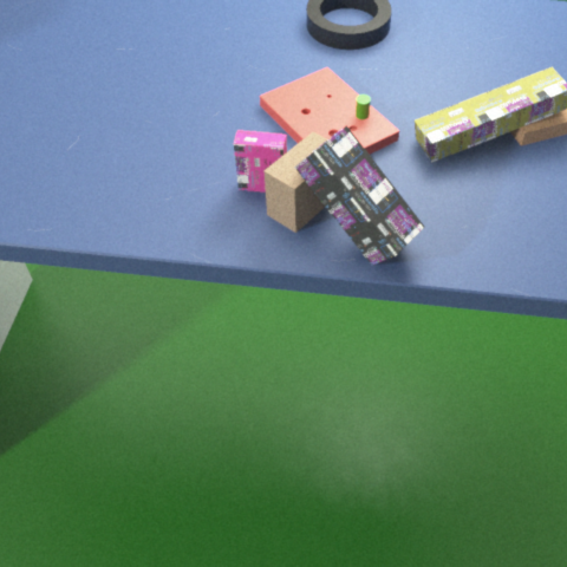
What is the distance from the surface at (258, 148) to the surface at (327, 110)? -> 6 inches.
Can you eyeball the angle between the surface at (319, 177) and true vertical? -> 0°.
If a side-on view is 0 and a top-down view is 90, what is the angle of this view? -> 52°.
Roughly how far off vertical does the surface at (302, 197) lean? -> 0°.
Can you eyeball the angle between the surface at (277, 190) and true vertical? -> 0°.
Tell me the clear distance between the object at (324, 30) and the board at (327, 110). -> 2 inches.
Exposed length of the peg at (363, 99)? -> 1 inch.
